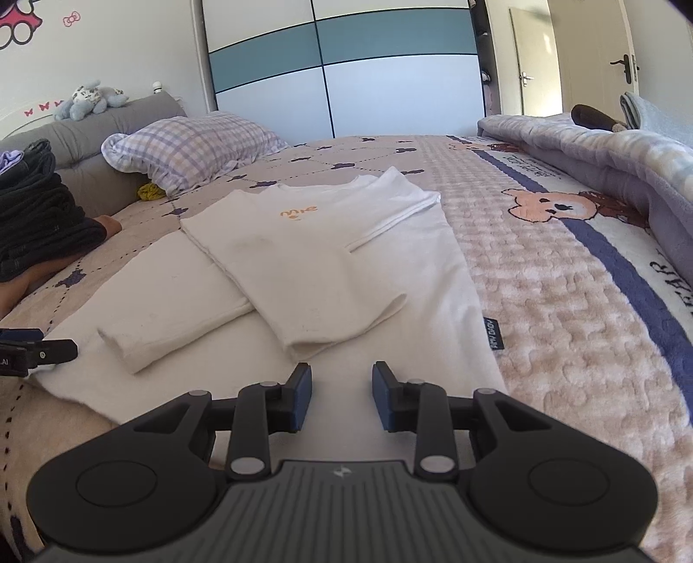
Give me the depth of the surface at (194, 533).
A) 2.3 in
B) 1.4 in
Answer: B
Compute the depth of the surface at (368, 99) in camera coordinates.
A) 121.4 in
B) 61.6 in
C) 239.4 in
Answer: B
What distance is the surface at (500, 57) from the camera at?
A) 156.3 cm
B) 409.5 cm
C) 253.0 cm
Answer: C
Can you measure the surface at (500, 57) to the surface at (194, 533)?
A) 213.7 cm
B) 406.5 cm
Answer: B
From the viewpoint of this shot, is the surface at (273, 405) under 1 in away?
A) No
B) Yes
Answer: A
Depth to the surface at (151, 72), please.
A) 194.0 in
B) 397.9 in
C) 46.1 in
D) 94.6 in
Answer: C
